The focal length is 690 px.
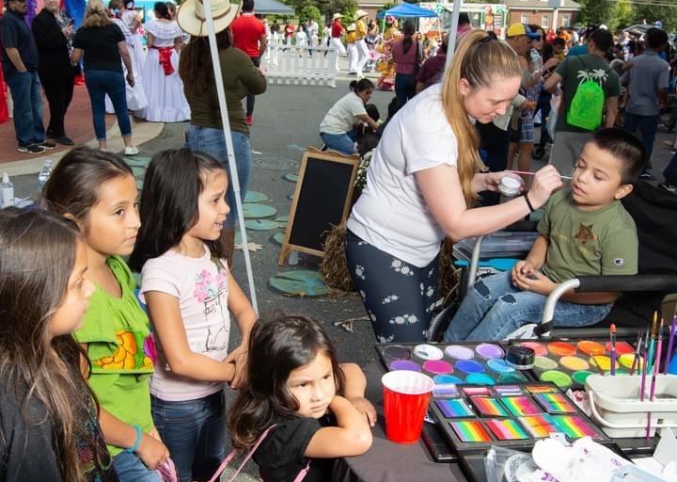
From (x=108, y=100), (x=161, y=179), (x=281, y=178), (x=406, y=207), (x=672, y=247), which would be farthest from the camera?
(x=108, y=100)

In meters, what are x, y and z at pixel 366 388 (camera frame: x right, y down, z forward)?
(0.08, 0.43, 2.01)

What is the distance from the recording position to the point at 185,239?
2.22 m

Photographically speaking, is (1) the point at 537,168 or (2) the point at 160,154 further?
(1) the point at 537,168

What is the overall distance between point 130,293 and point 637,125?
9.45 metres

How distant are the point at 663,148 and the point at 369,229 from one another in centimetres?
1154

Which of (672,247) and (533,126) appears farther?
(533,126)

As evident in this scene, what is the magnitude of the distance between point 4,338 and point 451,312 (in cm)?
238

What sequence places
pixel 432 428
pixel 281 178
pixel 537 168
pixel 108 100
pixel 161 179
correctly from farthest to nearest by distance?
1. pixel 108 100
2. pixel 537 168
3. pixel 281 178
4. pixel 161 179
5. pixel 432 428

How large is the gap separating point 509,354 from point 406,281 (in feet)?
2.23

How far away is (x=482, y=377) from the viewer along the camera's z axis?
6.66 ft

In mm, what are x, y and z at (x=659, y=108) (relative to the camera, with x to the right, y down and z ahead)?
(4520, -1862, 10064)

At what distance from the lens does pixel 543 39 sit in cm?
1404

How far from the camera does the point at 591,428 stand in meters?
1.78

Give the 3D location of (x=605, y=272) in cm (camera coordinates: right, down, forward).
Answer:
(109, 13, 291)

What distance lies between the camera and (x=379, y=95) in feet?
59.8

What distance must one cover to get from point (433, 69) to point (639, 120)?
2951mm

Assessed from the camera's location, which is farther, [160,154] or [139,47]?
[139,47]

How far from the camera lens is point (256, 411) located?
184cm

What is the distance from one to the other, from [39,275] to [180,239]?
0.69 meters

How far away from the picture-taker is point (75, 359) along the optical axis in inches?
68.8

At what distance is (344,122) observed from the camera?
803cm

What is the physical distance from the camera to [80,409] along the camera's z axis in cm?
163
